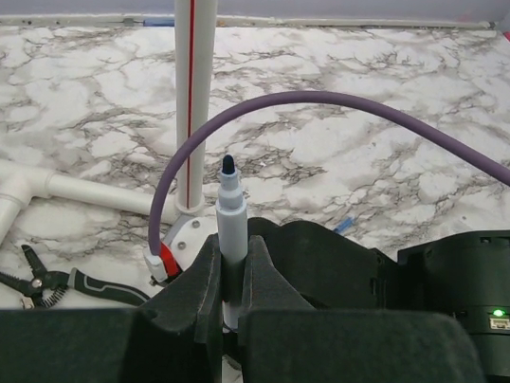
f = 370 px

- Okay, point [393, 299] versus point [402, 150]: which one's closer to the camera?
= point [393, 299]
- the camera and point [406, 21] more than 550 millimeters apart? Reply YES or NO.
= YES
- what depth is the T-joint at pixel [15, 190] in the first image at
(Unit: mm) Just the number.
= 397
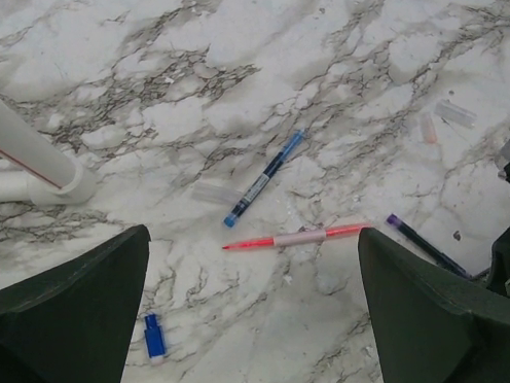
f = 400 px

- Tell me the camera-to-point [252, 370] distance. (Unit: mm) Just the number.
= 340
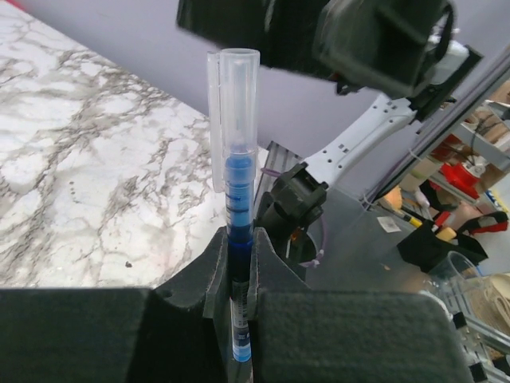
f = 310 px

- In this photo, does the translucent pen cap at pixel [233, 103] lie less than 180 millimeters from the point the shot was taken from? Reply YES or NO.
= YES
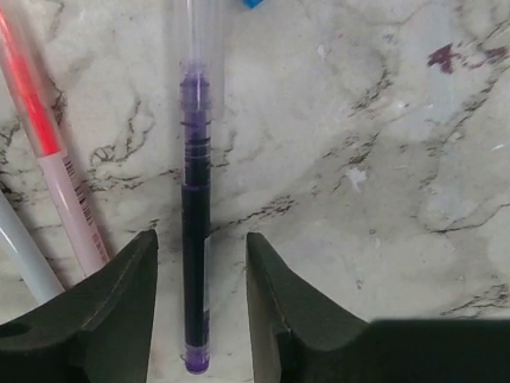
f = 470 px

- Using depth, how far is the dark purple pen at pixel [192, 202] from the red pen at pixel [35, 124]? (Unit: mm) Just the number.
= 54
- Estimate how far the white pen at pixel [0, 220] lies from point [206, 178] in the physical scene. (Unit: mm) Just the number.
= 69
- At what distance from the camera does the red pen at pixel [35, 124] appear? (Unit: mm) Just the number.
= 137
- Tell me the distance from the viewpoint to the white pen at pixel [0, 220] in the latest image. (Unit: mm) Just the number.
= 147
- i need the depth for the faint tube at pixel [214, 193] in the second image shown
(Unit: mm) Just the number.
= 363
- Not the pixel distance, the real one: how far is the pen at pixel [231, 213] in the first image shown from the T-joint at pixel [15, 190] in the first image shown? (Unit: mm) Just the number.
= 386
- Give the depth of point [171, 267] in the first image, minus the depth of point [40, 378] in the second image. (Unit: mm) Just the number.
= 167
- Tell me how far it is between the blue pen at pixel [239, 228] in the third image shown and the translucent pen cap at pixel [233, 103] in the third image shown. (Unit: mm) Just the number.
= 44
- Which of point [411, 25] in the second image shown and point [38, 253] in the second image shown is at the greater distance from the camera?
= point [411, 25] in the second image shown
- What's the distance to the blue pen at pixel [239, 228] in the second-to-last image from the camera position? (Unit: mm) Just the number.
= 112
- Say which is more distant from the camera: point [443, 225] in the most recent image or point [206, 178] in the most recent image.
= point [443, 225] in the most recent image
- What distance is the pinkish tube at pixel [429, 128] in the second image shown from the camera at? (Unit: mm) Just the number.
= 410
